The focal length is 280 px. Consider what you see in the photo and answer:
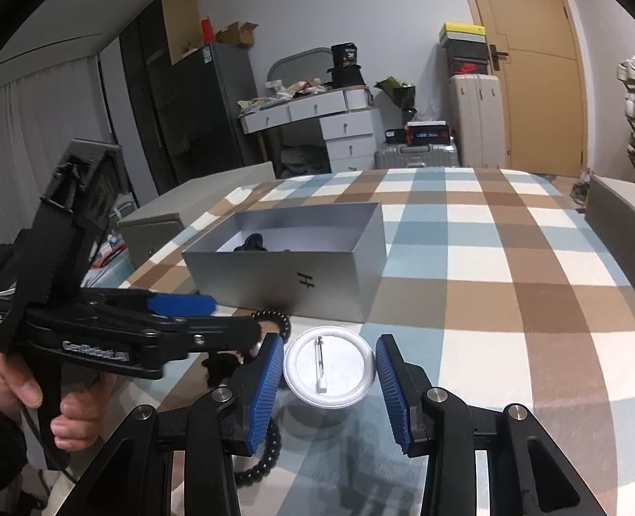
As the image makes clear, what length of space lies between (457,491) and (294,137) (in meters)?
2.438

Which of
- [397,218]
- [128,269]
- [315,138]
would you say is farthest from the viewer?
[315,138]

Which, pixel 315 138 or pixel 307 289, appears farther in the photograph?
pixel 315 138

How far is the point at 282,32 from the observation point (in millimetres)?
1743

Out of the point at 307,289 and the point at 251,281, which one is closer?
the point at 307,289

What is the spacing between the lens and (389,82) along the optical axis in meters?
1.535

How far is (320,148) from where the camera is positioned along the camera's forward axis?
2076 mm

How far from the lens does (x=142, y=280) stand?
388 millimetres

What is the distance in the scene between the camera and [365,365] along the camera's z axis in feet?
0.384

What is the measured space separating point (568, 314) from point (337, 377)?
7.71 inches

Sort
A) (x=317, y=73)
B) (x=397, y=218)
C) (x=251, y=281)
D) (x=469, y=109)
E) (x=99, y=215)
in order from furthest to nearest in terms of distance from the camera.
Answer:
(x=317, y=73) > (x=469, y=109) > (x=397, y=218) > (x=251, y=281) > (x=99, y=215)

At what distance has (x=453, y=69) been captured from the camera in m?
1.267

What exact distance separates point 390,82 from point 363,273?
6.015 ft

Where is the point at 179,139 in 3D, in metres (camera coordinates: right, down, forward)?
(-1.272, -1.095, 2.168)

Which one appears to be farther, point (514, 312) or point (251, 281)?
point (251, 281)

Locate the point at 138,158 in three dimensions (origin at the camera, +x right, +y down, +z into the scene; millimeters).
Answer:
(-1956, -1099, 2439)

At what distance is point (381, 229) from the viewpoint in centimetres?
25.2

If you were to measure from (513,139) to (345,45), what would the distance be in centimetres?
140.7

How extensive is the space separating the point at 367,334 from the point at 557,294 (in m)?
0.175

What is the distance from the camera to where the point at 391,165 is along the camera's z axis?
1.439m

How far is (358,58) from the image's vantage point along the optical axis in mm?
1705

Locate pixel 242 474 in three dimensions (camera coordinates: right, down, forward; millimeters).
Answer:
(-44, 120, 116)

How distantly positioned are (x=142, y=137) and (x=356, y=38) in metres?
2.257
